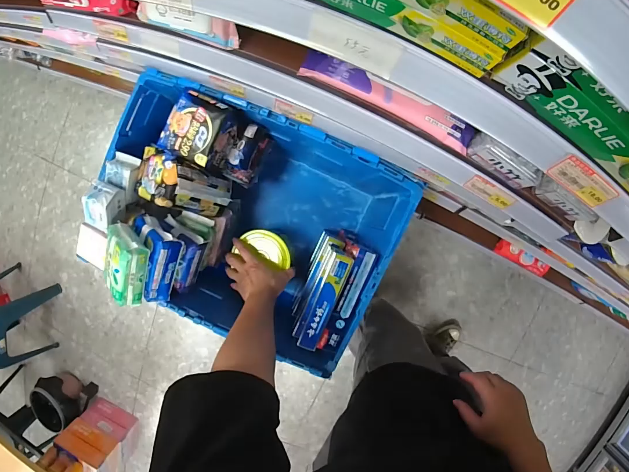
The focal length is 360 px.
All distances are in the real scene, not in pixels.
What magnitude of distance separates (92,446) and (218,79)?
167.7cm

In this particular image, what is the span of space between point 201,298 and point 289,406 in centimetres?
105.8

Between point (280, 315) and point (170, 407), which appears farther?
point (280, 315)

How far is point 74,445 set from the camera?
1180 millimetres

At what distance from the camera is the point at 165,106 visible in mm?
697

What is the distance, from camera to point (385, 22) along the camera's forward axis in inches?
8.19

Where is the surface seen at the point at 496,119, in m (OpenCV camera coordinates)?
(0.142, -0.094, 0.244)

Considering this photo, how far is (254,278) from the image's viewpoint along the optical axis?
705 mm

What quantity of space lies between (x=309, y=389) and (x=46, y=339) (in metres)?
1.481

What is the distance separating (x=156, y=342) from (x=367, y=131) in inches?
59.30

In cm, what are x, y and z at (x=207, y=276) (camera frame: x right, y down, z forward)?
(-24.5, 9.0, 78.5)

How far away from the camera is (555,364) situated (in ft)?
4.919

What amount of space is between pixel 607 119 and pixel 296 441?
1790mm

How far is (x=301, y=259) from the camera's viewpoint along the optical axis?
91.4cm

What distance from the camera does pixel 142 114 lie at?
2.159ft

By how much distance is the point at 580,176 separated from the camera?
240 mm

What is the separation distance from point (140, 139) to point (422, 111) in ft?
1.888

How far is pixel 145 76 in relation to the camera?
59.6 centimetres

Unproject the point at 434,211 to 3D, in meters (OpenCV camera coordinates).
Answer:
(0.422, -0.087, 1.204)
